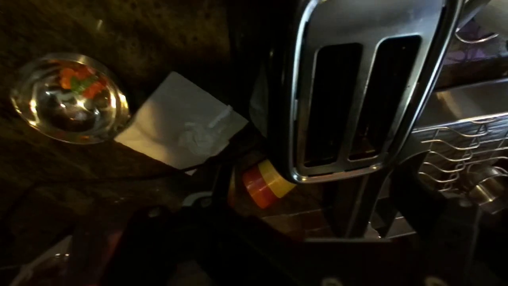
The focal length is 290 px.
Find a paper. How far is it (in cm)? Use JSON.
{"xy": [170, 119], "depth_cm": 44.7}
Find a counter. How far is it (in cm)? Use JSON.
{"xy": [166, 37], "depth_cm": 36.5}
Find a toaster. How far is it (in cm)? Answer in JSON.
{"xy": [358, 99], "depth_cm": 26.0}
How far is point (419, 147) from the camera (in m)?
0.363
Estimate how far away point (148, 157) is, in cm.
49.5
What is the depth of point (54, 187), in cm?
50.8
